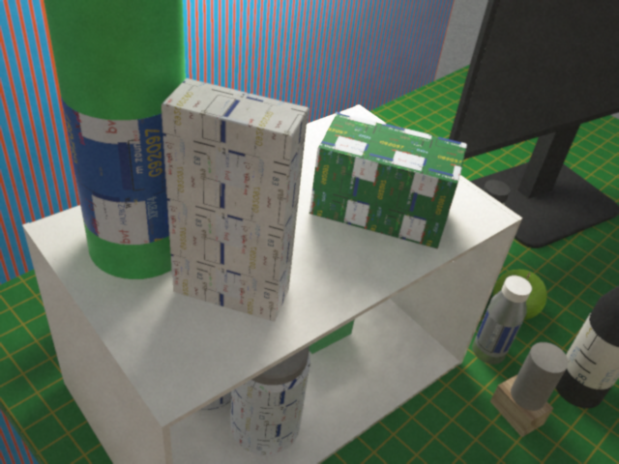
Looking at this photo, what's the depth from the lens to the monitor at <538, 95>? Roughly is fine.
About 87 cm.
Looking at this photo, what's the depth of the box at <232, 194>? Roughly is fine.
About 45 cm.
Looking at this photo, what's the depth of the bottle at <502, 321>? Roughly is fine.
About 76 cm.
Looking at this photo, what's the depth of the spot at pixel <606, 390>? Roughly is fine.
About 76 cm.
